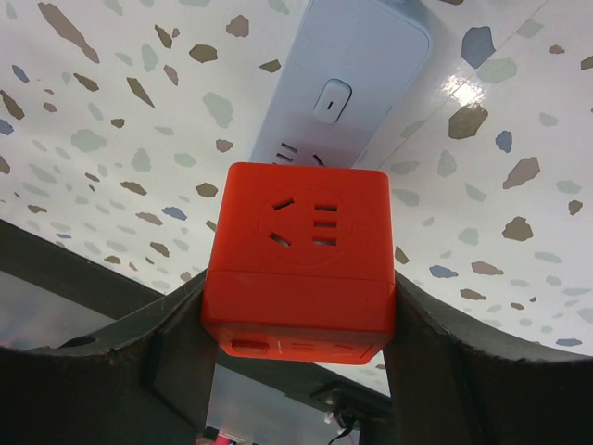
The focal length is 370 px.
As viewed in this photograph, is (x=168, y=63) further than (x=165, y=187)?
No

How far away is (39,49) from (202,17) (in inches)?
3.85

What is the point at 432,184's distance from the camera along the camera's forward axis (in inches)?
7.55

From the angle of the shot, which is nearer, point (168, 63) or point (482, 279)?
point (168, 63)

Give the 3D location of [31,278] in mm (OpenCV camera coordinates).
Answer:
(-303, 56, 402)

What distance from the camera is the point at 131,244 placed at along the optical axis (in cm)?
30.9

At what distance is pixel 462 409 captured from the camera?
2.62 inches

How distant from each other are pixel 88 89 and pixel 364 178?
16.6 cm

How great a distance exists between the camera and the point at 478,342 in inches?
2.83

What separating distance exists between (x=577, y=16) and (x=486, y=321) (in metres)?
0.211

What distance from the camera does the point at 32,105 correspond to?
0.707 ft

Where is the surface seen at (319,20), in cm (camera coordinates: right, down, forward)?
(0.5, -6.9, 12.0)

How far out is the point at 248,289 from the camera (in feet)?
0.363

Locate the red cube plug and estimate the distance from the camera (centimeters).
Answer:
(299, 250), 11.6 centimeters

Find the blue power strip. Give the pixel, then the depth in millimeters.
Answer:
(357,74), 131 millimeters

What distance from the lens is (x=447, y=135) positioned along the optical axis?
0.556 ft

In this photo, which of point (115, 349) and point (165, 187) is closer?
point (115, 349)

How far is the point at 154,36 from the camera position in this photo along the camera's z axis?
0.166 m

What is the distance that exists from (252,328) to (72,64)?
0.573ft
